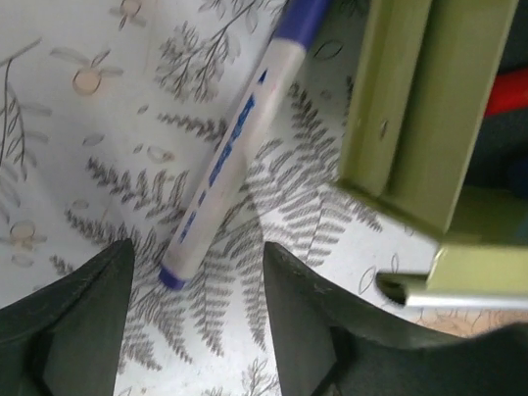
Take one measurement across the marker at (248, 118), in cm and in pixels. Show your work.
Physical span ≈ 1.1 cm
Endpoints: (237, 112), (267, 128)
Span in the image = √((267 - 237)² + (128 - 112)²) = 34 px
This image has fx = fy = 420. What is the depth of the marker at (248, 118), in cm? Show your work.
Depth = focal length · physical span / span in the image = 420 · 1.1 / 34 = 13.6 cm
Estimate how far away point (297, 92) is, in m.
0.148
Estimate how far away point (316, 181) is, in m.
0.158
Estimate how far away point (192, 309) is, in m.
0.164
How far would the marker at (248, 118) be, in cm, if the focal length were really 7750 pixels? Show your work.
Depth = focal length · physical span / span in the image = 7750 · 1.1 / 34 = 250.7 cm
